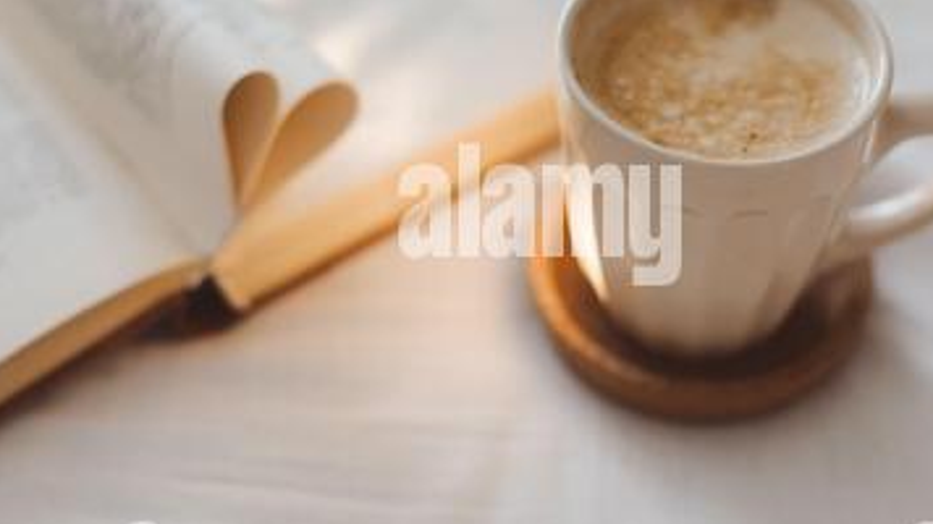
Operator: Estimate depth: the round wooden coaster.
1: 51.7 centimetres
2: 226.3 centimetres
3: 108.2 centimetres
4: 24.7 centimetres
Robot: 1
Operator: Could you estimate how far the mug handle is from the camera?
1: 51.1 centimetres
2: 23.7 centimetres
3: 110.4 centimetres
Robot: 1
